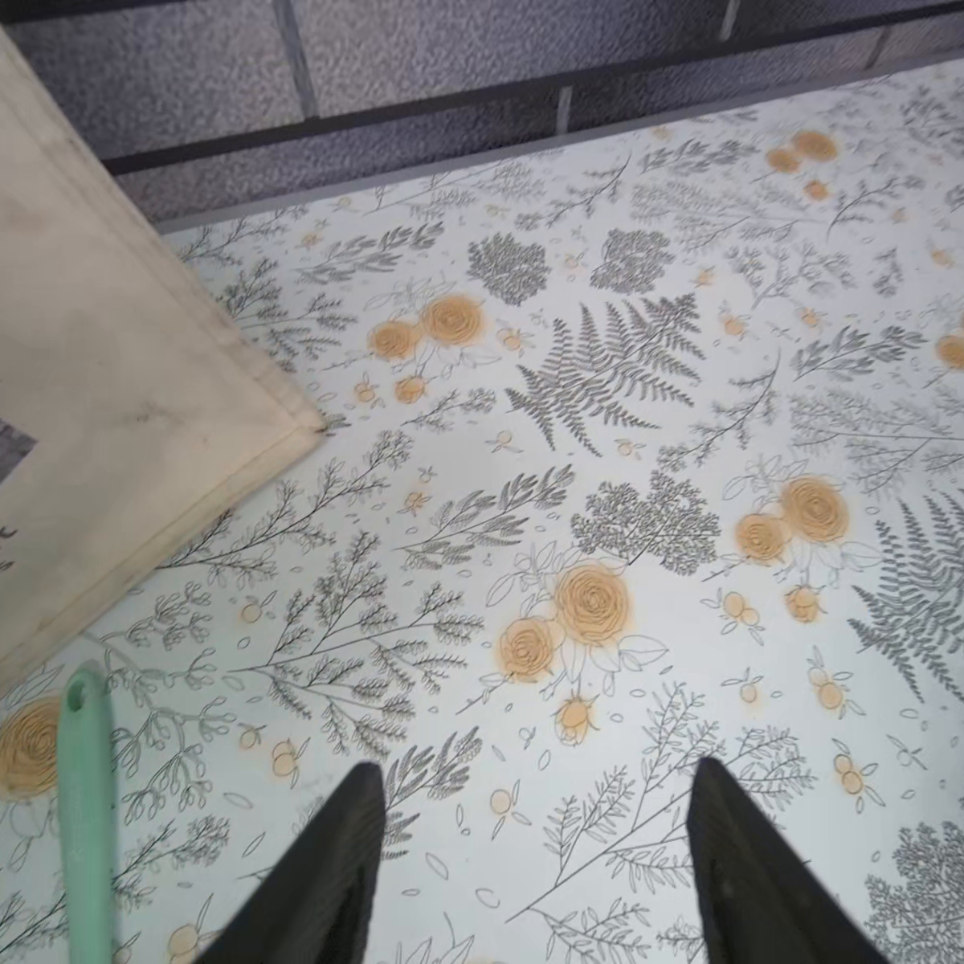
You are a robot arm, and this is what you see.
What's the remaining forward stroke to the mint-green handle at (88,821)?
3 in along the approach axis.
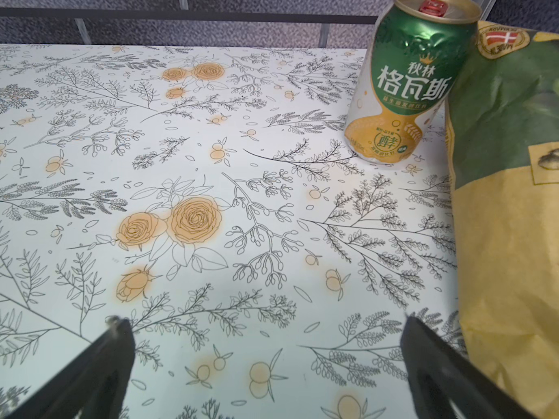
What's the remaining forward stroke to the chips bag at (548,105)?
4 in along the approach axis.
